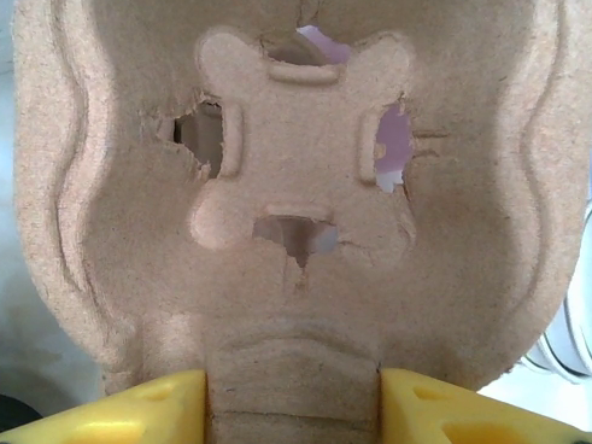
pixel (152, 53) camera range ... 10cm
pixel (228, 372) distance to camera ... 9cm
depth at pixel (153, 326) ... 10cm
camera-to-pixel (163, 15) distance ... 10cm
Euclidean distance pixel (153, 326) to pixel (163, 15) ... 7cm
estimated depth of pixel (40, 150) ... 8cm
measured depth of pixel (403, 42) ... 12cm
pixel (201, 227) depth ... 12cm
